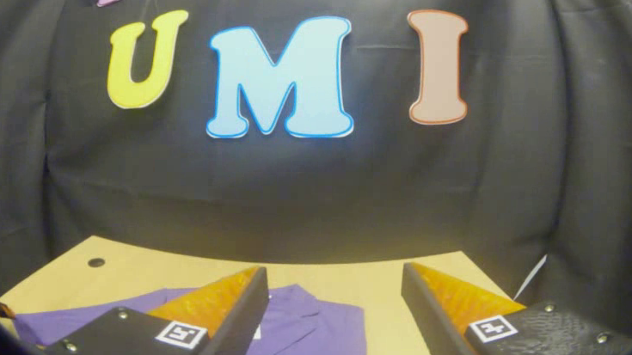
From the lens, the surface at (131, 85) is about 0.574 m away.
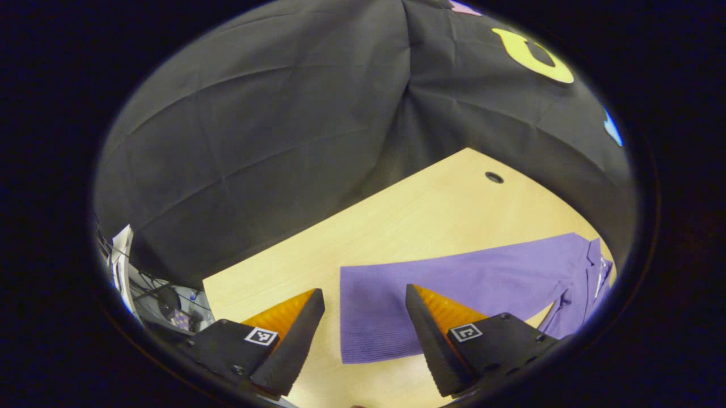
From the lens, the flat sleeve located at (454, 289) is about 0.178 m away.
